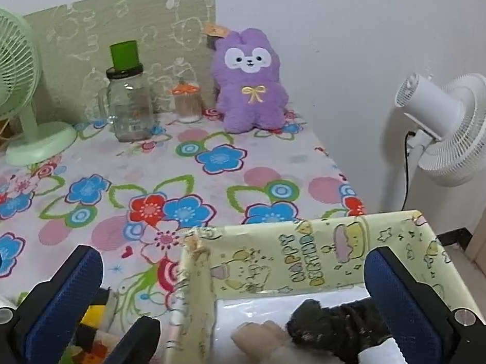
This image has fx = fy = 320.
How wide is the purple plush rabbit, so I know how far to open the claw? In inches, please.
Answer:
~4.6 inches
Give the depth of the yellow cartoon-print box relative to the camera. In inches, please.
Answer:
~9.6 inches
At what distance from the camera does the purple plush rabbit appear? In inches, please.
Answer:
~22.6 inches
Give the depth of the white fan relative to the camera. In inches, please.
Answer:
~22.5 inches
